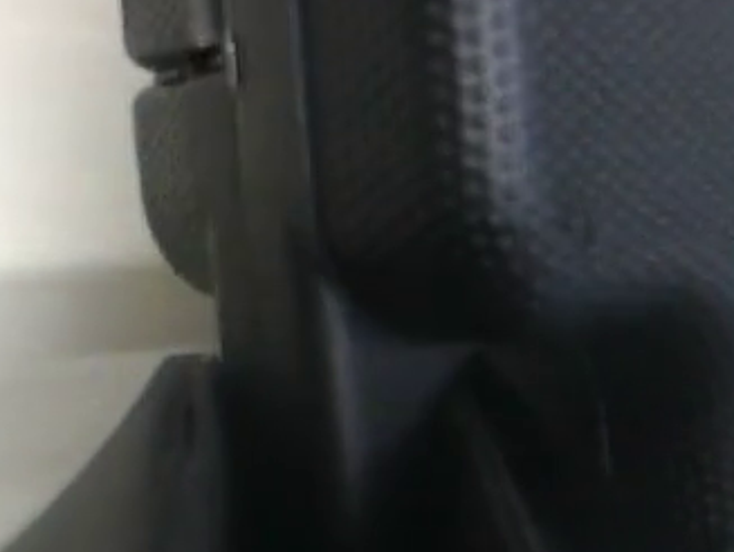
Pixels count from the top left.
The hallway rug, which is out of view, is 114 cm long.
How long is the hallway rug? 114 cm
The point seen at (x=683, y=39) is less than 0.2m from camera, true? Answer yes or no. yes
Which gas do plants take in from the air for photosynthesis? Carbon dioxide
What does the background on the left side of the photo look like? A pale, plain, blurry surface
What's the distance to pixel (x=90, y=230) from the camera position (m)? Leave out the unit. 0.206
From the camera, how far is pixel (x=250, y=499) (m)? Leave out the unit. 0.114
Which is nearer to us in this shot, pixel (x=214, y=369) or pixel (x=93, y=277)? pixel (x=214, y=369)
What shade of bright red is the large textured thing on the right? It isn't red; it's dark bluish-grey
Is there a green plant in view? No, there's no plant
